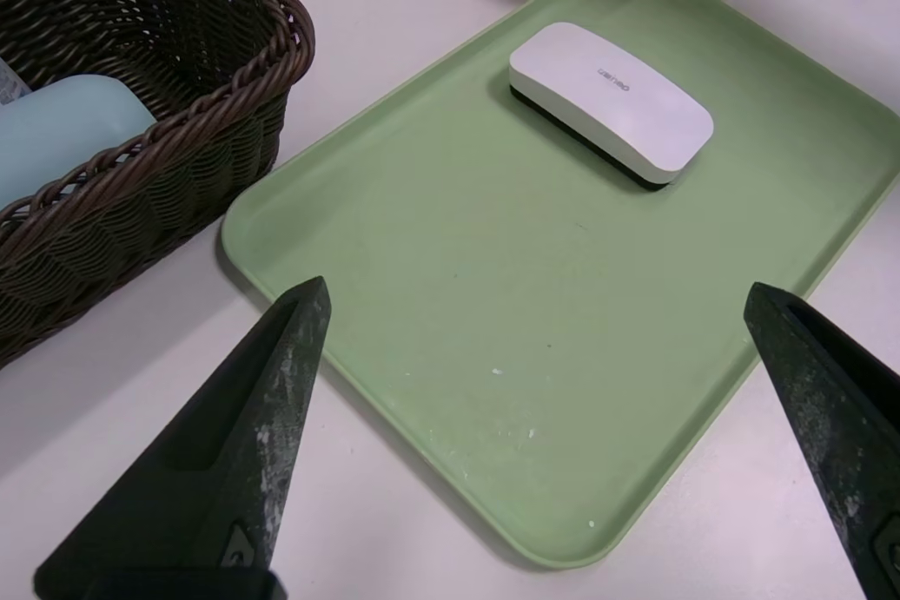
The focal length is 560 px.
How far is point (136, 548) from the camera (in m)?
0.063
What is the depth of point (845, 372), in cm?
9.1
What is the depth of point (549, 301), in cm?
31.0
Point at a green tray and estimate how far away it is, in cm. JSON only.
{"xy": [537, 337], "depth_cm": 30.0}
